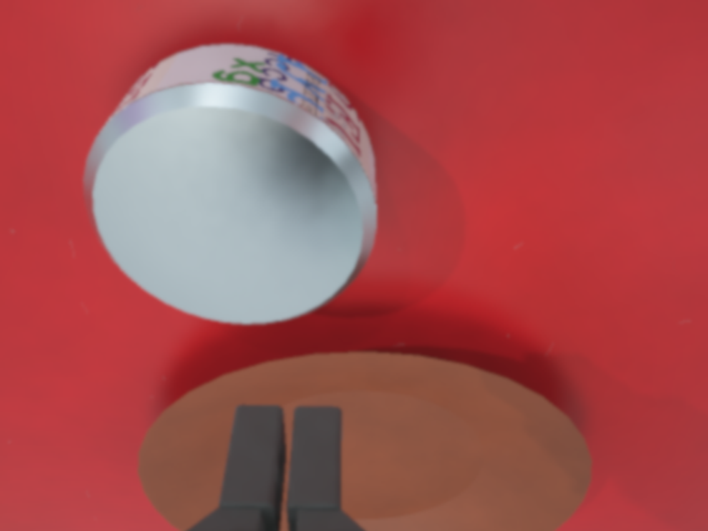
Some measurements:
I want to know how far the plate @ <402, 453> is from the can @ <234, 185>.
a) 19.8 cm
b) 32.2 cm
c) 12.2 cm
a
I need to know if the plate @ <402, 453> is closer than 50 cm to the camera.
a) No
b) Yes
b
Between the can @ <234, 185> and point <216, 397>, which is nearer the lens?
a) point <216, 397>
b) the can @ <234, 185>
b
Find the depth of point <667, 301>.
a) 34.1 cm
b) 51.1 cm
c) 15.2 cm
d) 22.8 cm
d
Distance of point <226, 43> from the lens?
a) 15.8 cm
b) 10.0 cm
a
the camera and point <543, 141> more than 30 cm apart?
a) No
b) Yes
a
